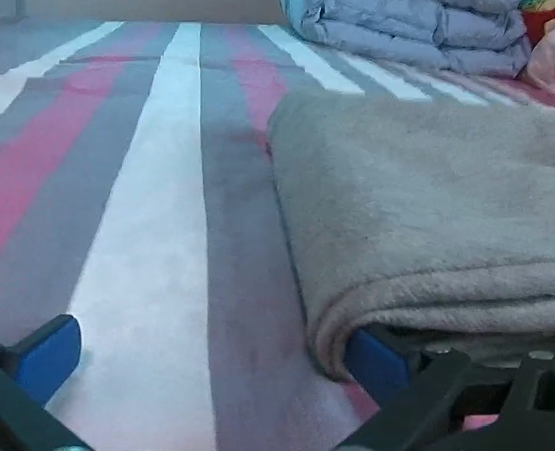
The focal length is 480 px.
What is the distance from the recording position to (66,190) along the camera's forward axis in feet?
0.852

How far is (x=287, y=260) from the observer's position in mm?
227

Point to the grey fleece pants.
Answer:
(469, 197)

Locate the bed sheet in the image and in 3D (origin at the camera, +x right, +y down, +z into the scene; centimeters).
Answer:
(135,211), at (-7.7, -0.7, 24.8)

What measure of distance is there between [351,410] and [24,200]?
208mm

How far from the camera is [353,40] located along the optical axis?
0.894 m

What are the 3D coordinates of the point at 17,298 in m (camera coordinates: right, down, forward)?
(-0.106, 0.032, 0.173)

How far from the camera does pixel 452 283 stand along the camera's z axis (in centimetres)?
14.0

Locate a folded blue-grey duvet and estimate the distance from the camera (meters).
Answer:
(405, 11), 0.894 meters

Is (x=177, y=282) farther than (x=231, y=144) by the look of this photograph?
No

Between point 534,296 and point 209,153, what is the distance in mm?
246

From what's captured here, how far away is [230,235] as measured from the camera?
0.788 ft

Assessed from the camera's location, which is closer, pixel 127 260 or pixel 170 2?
pixel 127 260

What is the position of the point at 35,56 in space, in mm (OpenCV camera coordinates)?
(-377, -266, 640)

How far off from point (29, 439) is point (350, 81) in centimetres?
62.7

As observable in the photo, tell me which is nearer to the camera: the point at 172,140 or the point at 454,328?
the point at 454,328

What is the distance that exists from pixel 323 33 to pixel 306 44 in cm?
4.5

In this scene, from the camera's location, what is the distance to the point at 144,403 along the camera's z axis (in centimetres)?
14.2

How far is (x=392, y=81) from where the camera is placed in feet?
2.235

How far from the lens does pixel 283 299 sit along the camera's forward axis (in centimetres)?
19.9
